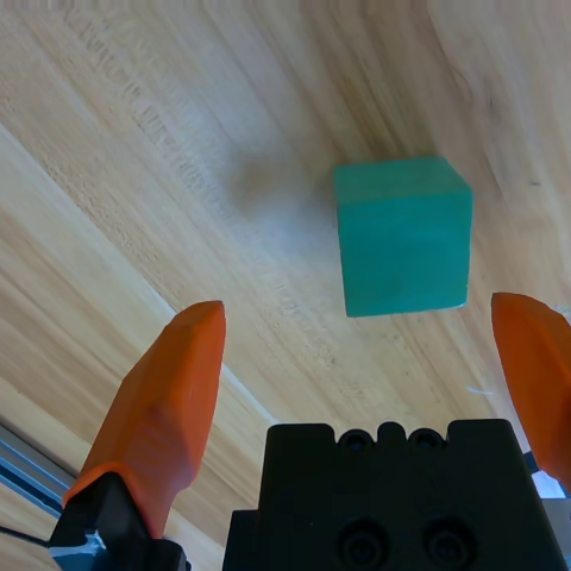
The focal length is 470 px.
the teal-green cube at pixel (405, 211) breadth (centimetres) = 3.9
depth reading for the teal-green cube at pixel (405, 211) (centimetres) = 13.7
